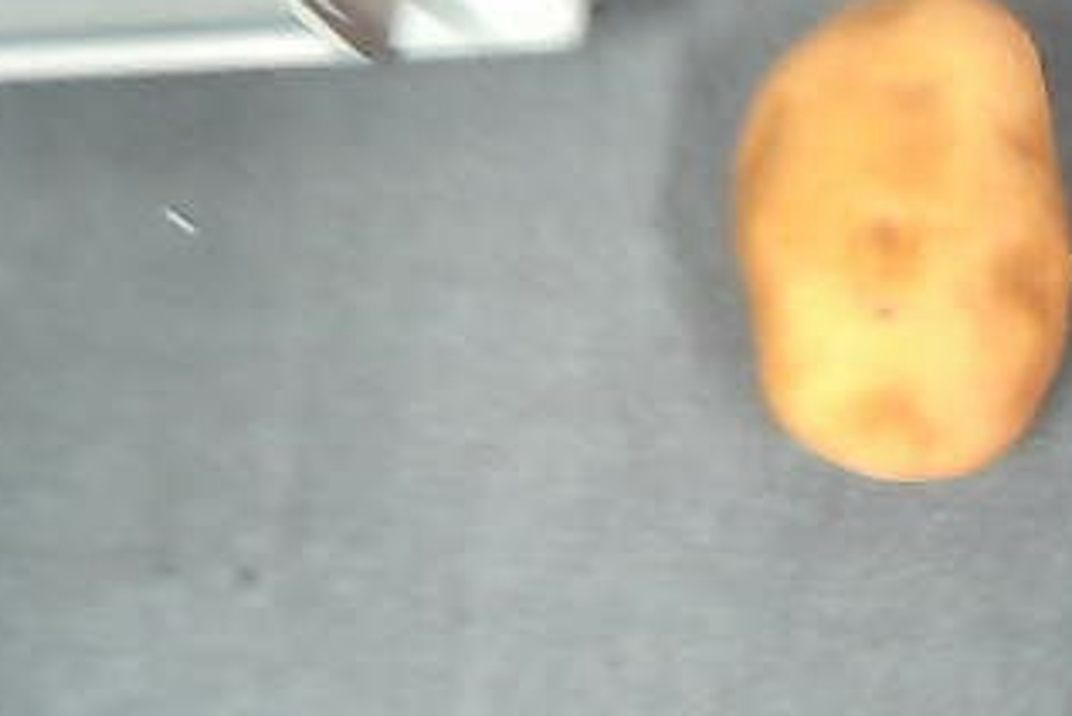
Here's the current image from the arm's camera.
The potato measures six centimetres across.
